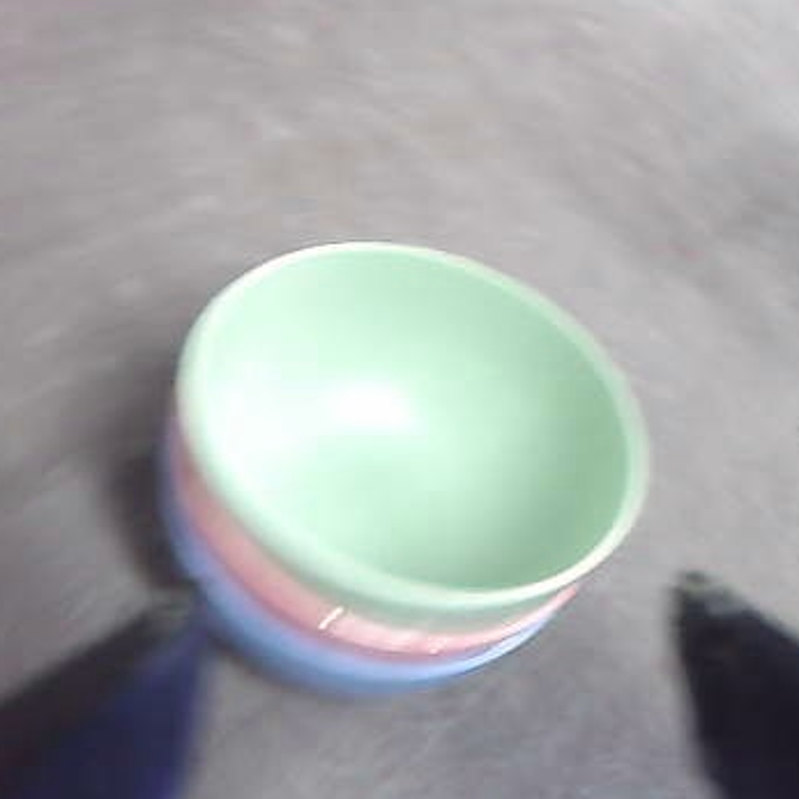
The remaining forward travel before the fingers are even with the green bowl at (411,427) is 28.0 cm.
In the photo, the green bowl at (411,427) is found to the left of the gripper.
